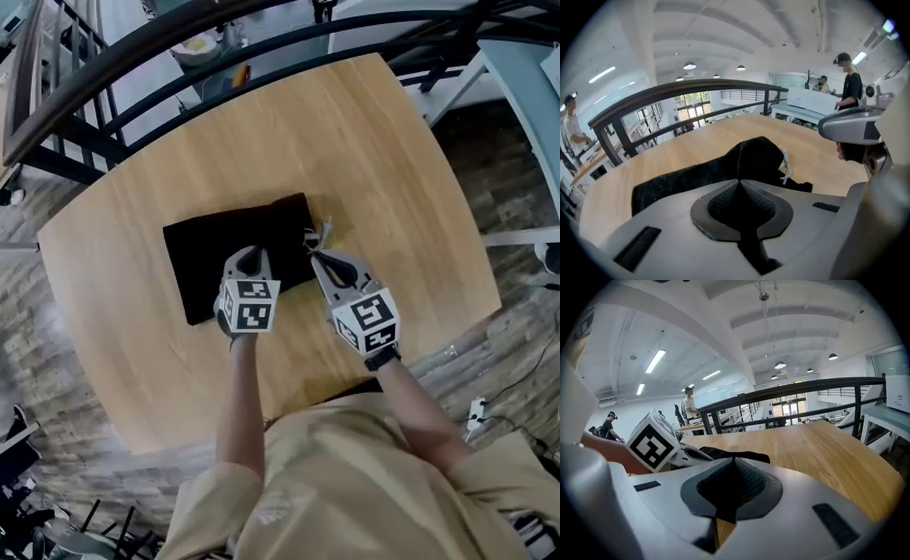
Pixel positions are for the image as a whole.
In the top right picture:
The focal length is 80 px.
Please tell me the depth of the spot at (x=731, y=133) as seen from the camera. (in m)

around 0.36 m

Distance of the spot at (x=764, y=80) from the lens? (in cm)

around 460 cm

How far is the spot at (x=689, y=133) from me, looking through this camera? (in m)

around 0.38 m

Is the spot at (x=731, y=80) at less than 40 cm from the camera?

nope

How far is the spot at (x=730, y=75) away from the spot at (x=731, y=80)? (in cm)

around 656 cm

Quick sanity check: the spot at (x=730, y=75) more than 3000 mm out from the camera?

yep

